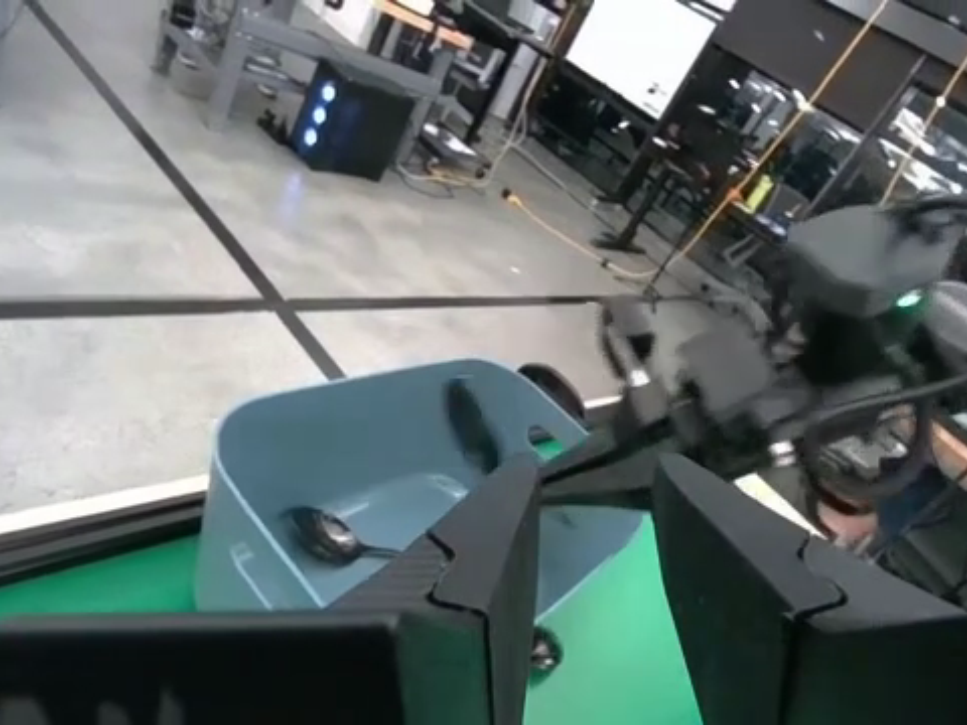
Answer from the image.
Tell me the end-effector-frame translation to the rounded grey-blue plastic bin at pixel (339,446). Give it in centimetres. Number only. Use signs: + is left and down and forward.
+14.4, +14.3, +29.7
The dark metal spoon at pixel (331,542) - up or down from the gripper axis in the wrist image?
down
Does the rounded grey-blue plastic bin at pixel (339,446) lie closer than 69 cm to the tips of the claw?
yes
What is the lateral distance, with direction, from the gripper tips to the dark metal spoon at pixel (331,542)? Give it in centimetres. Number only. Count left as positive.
+14.7
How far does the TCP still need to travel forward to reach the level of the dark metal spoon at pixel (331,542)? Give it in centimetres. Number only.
26.7
